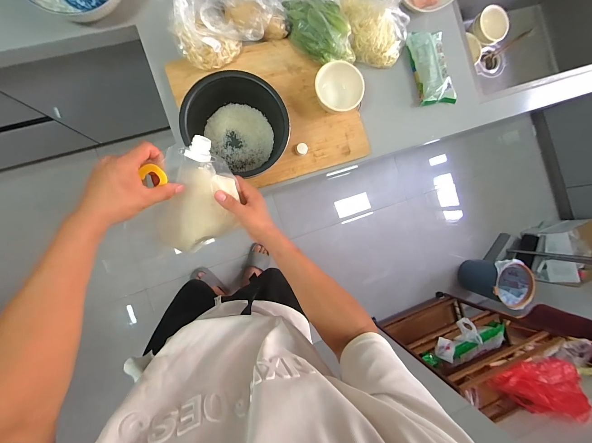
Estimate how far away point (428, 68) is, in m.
0.727
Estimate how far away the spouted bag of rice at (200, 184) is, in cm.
46.8
